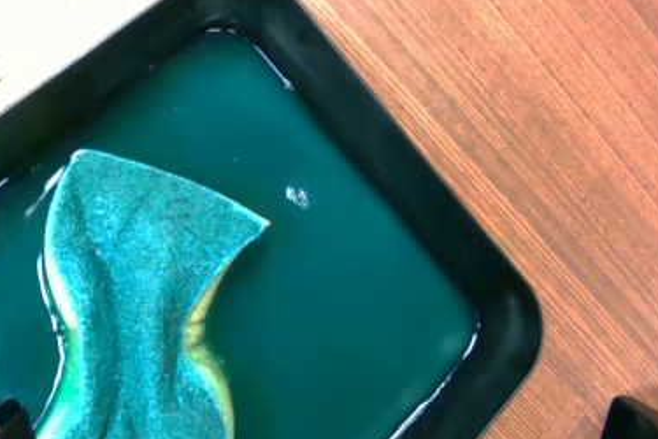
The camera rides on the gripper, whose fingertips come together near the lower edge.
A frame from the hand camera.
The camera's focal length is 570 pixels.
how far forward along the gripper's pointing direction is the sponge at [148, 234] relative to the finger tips Around 9.1 centimetres to go.
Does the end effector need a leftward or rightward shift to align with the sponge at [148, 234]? I'm going with left.
